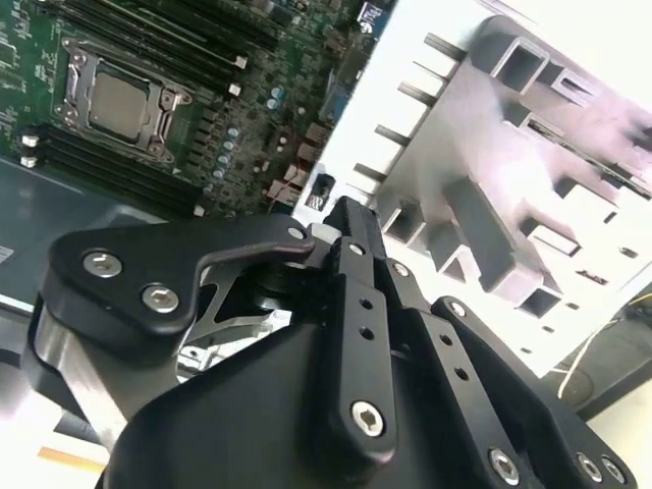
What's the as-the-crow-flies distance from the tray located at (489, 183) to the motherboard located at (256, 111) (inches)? 8.5 in
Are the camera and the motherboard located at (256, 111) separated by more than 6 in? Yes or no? yes
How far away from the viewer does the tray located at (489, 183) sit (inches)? 14.4 in
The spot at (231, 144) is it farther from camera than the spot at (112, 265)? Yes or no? yes
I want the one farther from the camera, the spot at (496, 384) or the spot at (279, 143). the spot at (279, 143)
